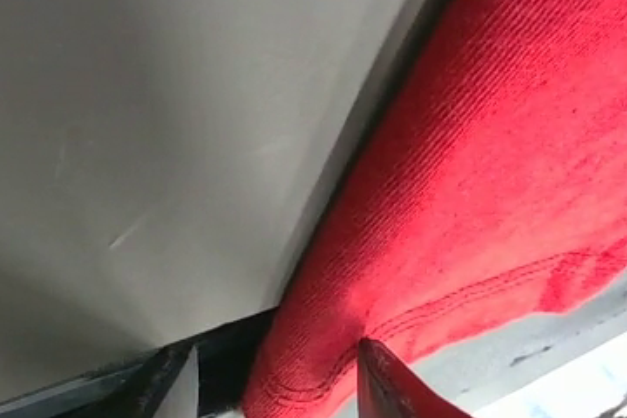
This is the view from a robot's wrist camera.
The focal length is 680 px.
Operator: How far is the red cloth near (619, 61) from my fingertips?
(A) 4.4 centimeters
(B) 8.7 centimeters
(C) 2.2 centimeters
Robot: (B) 8.7 centimeters
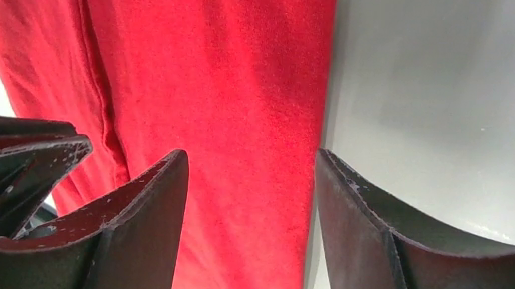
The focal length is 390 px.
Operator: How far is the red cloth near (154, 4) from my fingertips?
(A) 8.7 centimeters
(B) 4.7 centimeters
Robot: (A) 8.7 centimeters
